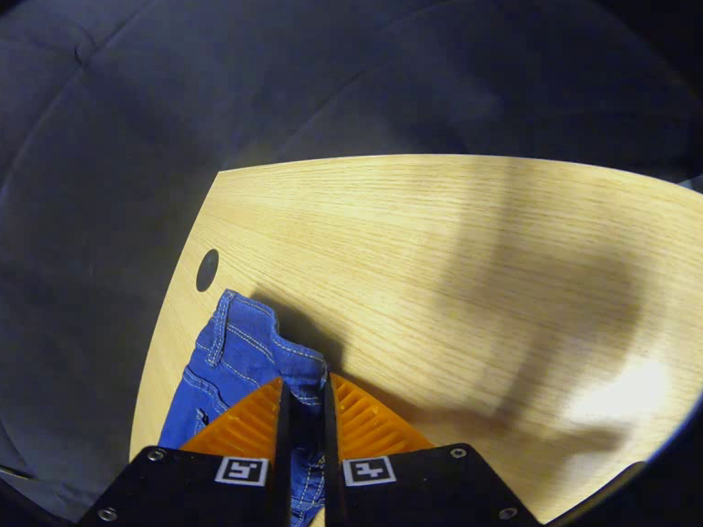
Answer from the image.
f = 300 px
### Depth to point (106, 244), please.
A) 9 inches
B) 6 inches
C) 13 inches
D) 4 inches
C

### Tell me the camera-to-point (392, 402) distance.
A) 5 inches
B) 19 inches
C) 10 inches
A

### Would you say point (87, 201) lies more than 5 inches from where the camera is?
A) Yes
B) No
A

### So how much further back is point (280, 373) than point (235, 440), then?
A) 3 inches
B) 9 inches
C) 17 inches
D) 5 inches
A

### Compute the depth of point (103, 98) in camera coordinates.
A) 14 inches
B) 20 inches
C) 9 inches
C

